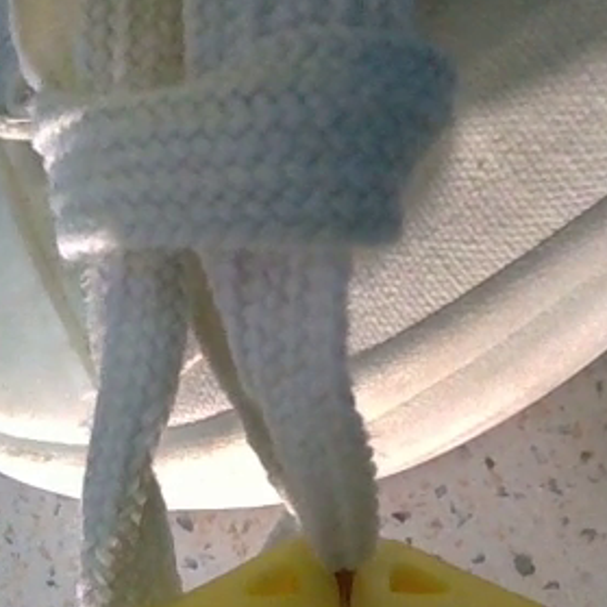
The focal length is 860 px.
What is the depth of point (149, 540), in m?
0.089
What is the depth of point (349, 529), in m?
0.081
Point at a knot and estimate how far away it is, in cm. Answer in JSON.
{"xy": [292, 146], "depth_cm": 6.7}
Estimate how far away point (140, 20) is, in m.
0.080
